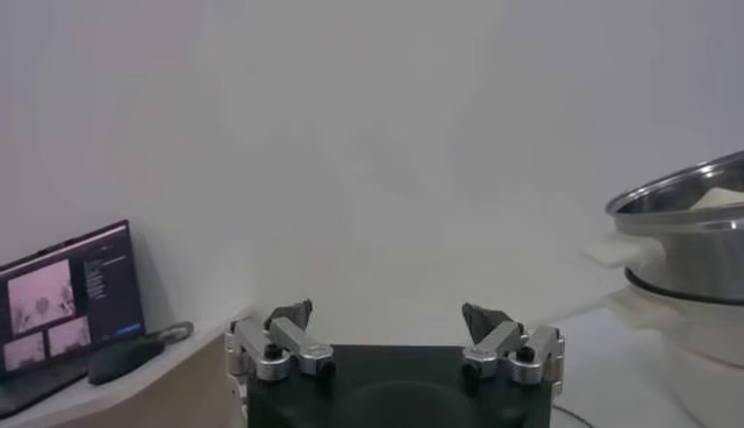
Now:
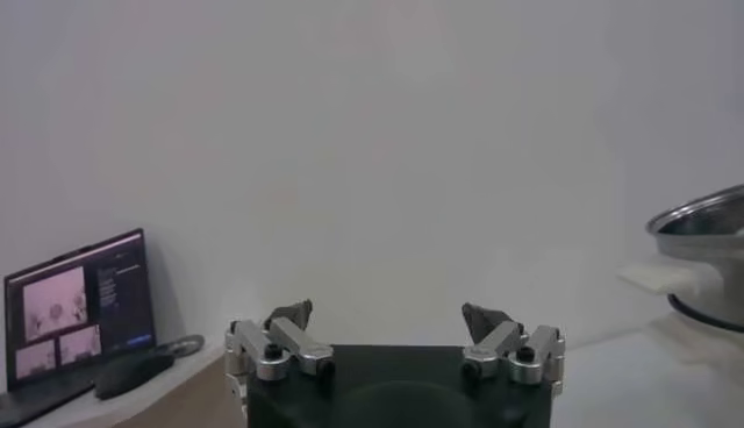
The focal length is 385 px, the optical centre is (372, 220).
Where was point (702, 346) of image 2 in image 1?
[649, 312]
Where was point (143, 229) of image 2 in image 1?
[128, 221]
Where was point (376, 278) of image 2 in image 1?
[359, 263]
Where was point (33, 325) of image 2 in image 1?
[19, 319]
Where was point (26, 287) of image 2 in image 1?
[10, 282]
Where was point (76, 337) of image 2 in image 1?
[64, 329]
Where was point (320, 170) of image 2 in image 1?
[302, 158]
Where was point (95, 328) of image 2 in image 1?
[84, 319]
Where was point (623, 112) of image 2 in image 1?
[593, 98]
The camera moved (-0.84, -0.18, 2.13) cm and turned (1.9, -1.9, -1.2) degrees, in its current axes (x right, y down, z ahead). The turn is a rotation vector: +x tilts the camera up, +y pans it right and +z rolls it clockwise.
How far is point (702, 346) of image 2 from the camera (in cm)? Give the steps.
Same point in image 1: (649, 312)
Lens distortion: small
Without the rotation = (649, 312) rotated by (-1.9, 1.9, 1.2) degrees = (669, 334)
Disparity in x = 669 - 702 = -33 px
Pixels from centre = 669 - 372 = 297 px
Depth = (focal length * move right - pixels from centre * move ahead) / disparity = (385 * (-0.84) - 297 * 2.13) / (-33) = (-323.4 - 632.61) / (-33) = -956.01 / (-33) = 29.0 cm
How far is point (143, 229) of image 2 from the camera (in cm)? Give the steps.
Same point in image 1: (128, 221)
Lens distortion: small
Without the rotation = (128, 221) rotated by (-1.9, 1.9, 1.2) degrees = (145, 229)
Disparity in x = 145 - 143 = 2 px, too small to triangulate
Depth by eye: about 79.4 cm
